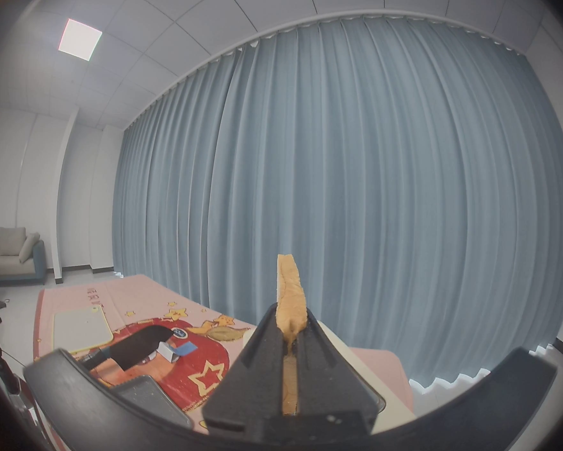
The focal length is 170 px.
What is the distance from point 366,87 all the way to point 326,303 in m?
1.296

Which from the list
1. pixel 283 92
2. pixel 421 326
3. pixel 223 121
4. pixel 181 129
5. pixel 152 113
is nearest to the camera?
pixel 421 326

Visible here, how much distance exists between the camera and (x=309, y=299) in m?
0.897

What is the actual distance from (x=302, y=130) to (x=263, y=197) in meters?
0.479

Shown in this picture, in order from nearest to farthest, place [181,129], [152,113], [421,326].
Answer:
[421,326] < [181,129] < [152,113]

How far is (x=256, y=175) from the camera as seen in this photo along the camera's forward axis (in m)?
1.068

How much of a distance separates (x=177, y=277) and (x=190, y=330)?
53.50 inches

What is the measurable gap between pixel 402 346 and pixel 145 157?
3.193 metres

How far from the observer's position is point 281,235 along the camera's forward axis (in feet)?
3.235

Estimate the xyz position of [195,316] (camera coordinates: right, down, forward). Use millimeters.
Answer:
(-287, 301, 479)

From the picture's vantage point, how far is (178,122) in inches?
57.46

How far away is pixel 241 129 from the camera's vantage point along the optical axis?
3.523ft

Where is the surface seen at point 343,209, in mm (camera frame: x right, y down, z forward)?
(332, -83, 849)

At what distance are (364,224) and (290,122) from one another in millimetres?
761

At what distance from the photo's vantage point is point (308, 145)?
920 mm

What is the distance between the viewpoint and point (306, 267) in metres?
0.919

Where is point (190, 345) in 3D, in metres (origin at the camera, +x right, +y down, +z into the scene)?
(-0.236, 0.306, 0.343)

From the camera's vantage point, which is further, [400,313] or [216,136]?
[216,136]

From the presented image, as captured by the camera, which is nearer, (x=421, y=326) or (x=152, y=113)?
(x=421, y=326)

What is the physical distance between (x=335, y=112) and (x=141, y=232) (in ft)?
7.884

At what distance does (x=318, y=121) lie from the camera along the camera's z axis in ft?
2.919

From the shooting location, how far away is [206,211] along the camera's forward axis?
1.193 meters
